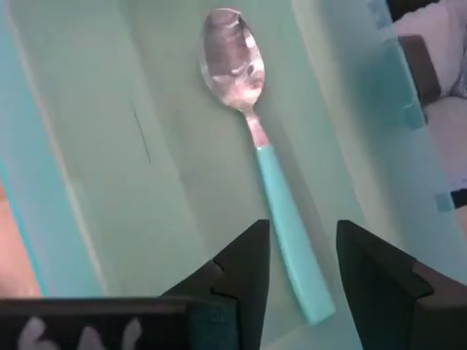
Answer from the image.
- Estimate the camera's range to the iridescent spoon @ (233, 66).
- ~17.7 cm
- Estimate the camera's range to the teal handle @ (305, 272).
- ~17.9 cm
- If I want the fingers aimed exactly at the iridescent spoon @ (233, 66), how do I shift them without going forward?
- 3.5 cm left and 5.4 cm up
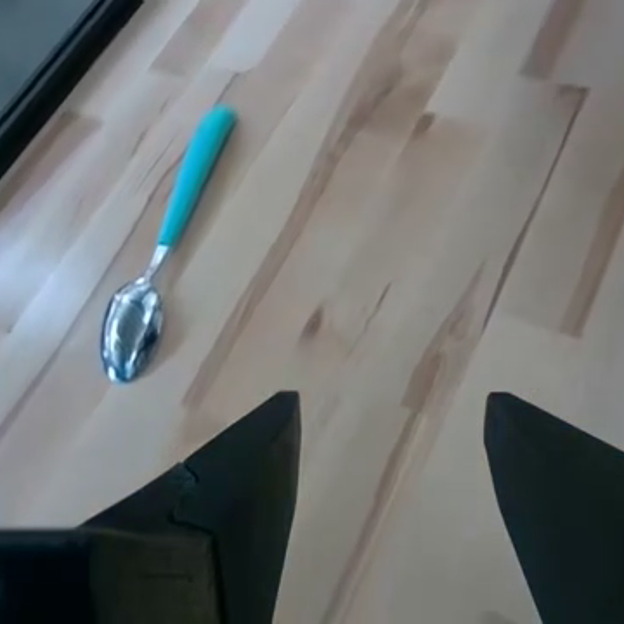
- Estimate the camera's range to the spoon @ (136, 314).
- ~31.8 cm
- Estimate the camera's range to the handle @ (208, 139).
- ~36.0 cm
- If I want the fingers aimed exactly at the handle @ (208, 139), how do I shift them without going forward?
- 9.7 cm left and 4.0 cm up
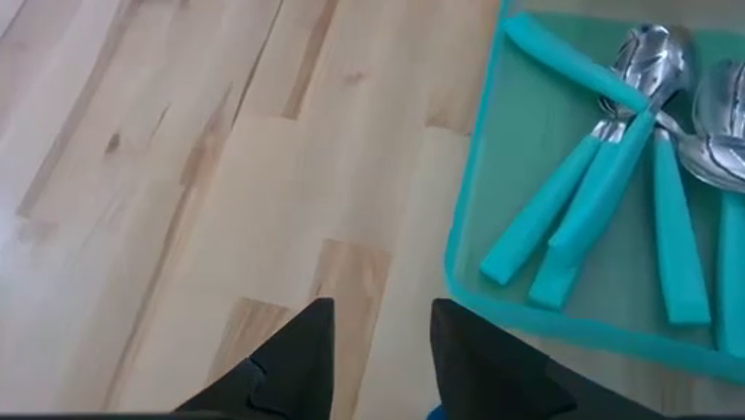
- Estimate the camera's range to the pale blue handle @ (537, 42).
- ~31.2 cm
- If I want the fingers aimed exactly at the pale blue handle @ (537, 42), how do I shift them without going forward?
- 12.0 cm right and 7.1 cm up
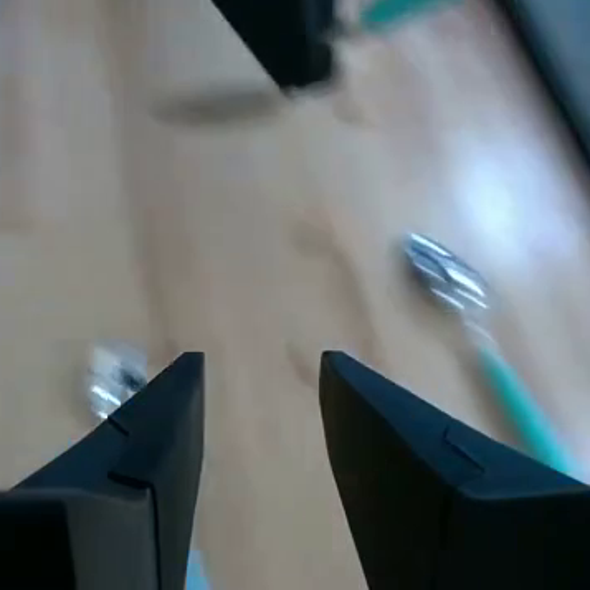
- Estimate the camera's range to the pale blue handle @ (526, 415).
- ~29.2 cm
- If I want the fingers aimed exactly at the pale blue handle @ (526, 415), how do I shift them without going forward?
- 15.4 cm right and 10.9 cm down
